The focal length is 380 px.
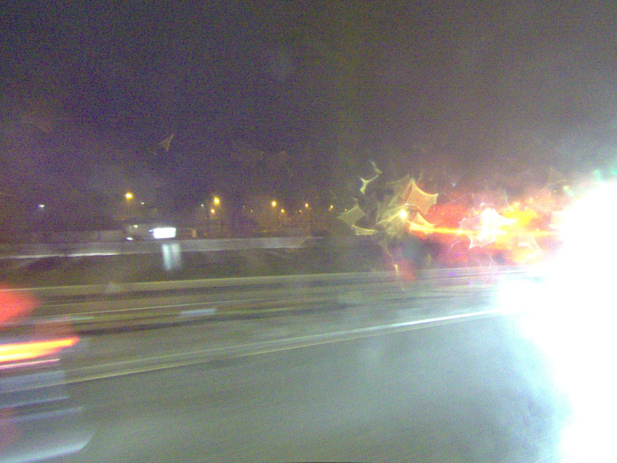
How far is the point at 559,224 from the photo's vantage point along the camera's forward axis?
23.6m

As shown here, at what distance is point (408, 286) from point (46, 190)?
11.0m

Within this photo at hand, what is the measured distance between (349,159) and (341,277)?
230 cm

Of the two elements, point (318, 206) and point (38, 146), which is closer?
point (38, 146)

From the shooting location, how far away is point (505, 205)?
2244 cm

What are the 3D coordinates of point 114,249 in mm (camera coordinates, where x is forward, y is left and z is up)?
(10211, 5049, -460)

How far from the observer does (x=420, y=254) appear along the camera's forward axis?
12956 millimetres

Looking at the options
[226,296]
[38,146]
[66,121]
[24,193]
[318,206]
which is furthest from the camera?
[318,206]

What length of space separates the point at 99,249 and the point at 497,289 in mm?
10396

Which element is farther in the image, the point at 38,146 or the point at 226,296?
the point at 38,146

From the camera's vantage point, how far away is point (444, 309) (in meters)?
6.99

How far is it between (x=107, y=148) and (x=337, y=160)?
7.74m

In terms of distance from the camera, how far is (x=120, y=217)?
11.3m

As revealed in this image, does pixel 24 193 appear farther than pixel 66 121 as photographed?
Yes

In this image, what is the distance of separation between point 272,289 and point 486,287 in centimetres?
631

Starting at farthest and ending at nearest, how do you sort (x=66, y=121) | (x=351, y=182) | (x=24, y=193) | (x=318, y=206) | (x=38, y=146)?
(x=318, y=206) → (x=24, y=193) → (x=66, y=121) → (x=38, y=146) → (x=351, y=182)

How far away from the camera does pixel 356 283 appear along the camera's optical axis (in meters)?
6.47

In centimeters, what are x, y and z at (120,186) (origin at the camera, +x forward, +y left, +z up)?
(1045, 502, 114)

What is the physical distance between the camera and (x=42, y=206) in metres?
10.6

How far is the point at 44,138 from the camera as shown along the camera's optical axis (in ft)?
34.1

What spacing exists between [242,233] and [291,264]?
5.09 ft

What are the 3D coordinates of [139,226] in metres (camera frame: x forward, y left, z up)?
(10.34, 4.47, 0.12)

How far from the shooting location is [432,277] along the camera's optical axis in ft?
24.0
